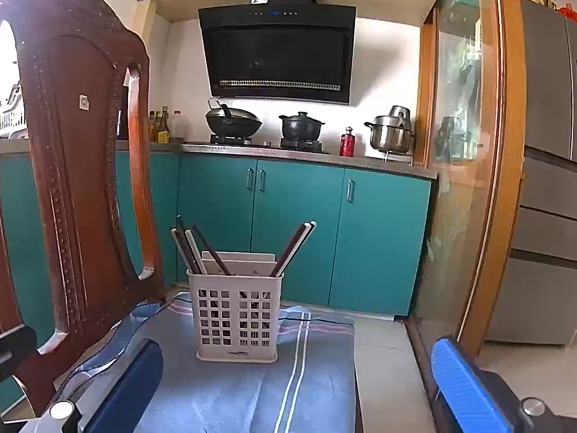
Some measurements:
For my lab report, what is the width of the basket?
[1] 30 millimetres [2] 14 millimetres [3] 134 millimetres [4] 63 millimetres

3

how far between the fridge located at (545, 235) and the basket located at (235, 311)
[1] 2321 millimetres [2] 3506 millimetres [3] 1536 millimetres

3

